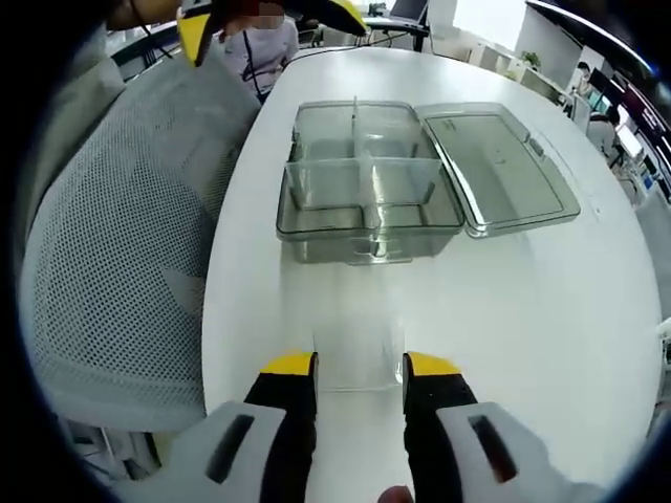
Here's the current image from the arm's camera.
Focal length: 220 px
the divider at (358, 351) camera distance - 14 centimetres
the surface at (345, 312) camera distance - 15 centimetres
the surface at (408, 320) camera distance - 15 centimetres
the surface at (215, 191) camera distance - 22 centimetres
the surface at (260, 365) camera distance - 13 centimetres
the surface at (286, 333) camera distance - 14 centimetres
